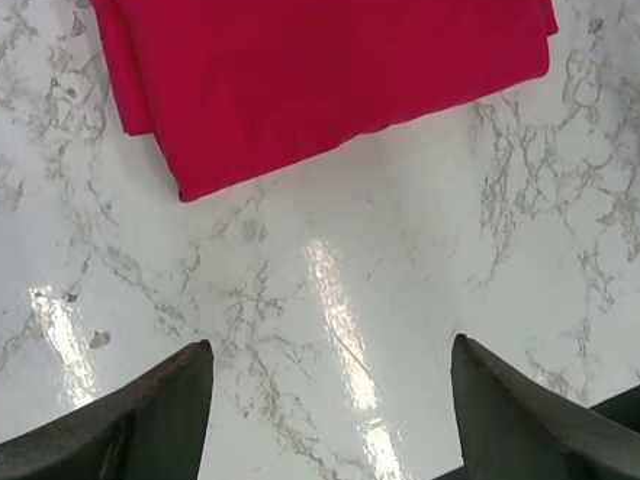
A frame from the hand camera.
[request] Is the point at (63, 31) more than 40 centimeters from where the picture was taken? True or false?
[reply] False
